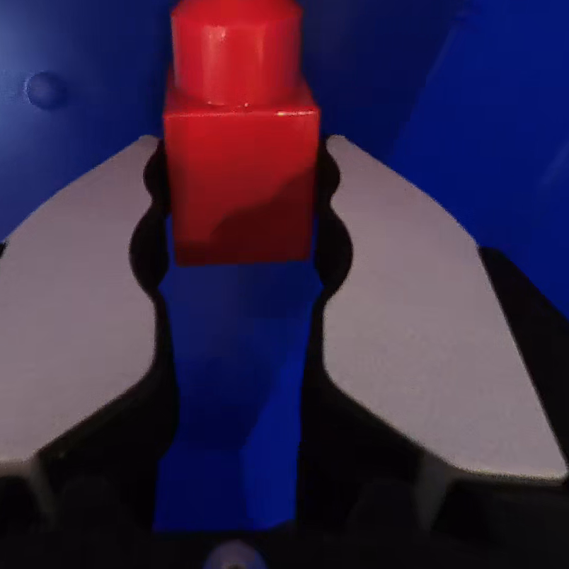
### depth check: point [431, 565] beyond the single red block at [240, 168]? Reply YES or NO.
NO

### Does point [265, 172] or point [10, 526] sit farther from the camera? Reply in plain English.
That's point [265, 172].

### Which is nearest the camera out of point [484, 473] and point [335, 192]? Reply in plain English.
point [484, 473]

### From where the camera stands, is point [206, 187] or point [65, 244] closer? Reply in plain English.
Pretty sure it's point [65, 244].

